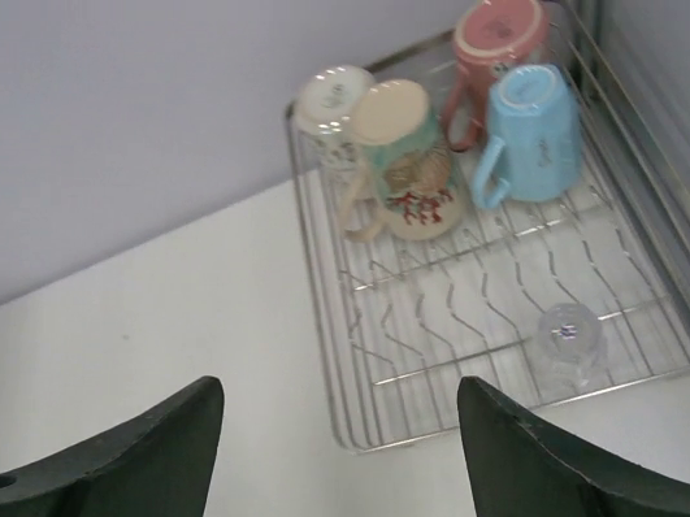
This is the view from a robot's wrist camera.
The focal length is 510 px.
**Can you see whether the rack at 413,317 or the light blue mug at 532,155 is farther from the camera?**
The more distant is the rack.

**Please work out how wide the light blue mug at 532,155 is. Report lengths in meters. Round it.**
0.08 meters wide.

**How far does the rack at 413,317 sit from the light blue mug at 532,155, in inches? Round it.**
Just about 8 inches.

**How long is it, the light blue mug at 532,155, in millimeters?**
About 124 millimeters, I think.

